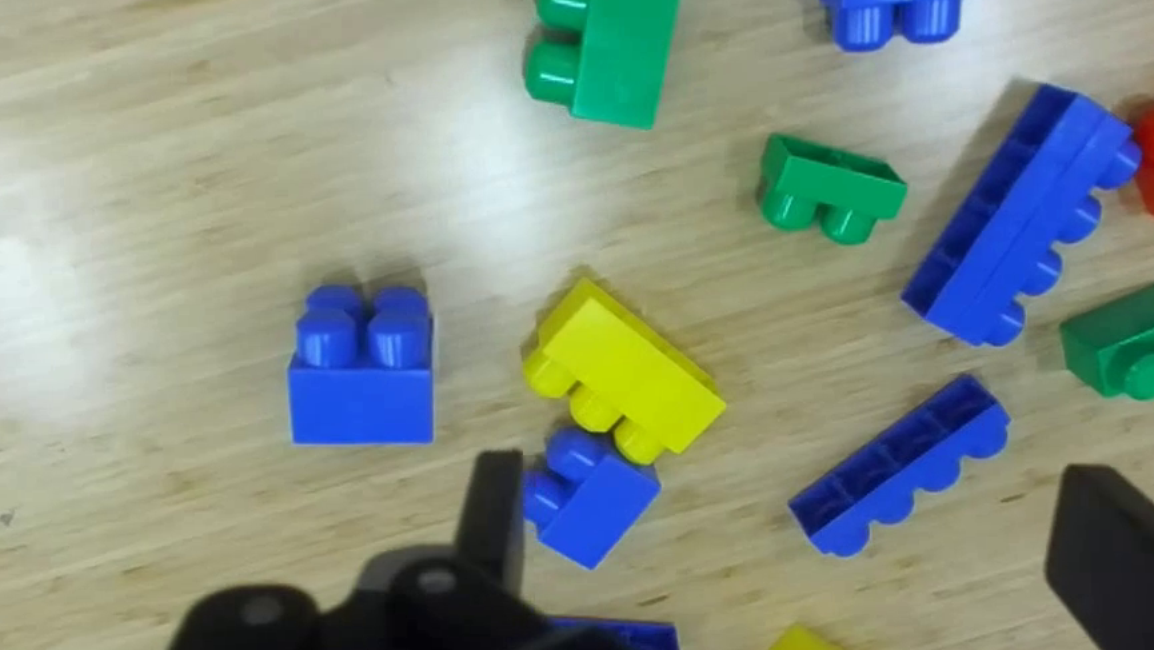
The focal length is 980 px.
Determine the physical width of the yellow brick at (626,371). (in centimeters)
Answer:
The yellow brick at (626,371) is roughly 6.3 cm across.
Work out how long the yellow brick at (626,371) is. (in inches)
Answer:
The physical length of the yellow brick at (626,371) comes to roughly 4.0 in.
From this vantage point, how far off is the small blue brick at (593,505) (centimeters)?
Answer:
In this image, the depth of the small blue brick at (593,505) is roughly 52.1 cm.
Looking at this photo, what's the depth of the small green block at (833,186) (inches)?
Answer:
The estimated depth of the small green block at (833,186) from the camera is 18.1 in.
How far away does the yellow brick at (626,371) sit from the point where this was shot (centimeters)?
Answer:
The yellow brick at (626,371) sits 48.9 cm from the camera.
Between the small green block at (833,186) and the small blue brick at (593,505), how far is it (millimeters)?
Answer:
The distance of the small blue brick at (593,505) from the small green block at (833,186) is about 204 mm.
